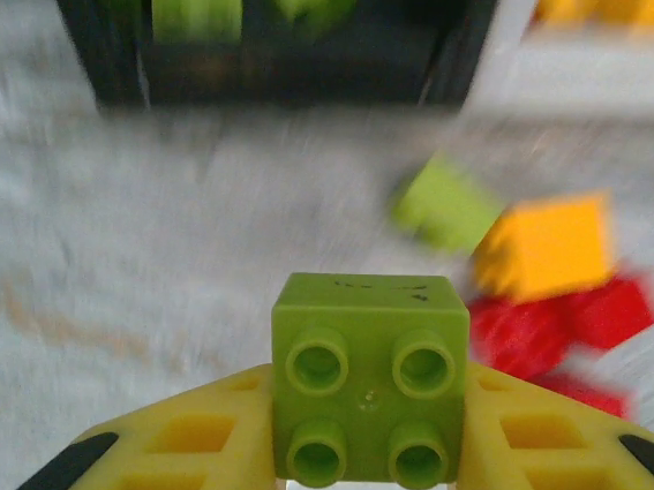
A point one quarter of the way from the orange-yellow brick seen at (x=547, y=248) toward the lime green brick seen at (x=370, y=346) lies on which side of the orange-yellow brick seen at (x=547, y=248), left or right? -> Left
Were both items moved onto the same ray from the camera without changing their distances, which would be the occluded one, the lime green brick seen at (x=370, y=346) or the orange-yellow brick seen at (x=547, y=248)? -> The orange-yellow brick
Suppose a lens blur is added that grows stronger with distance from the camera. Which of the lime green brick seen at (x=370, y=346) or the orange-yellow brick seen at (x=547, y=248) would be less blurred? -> The lime green brick
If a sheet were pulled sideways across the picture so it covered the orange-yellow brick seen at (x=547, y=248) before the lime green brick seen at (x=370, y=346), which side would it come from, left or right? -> Right
